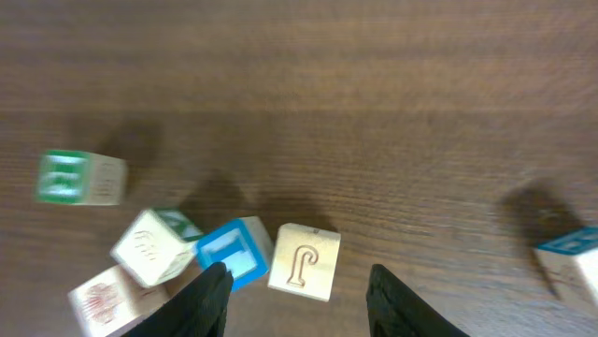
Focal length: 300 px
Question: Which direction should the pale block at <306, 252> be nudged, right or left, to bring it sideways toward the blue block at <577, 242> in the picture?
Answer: Right

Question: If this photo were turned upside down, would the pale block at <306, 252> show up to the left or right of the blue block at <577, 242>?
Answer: Right

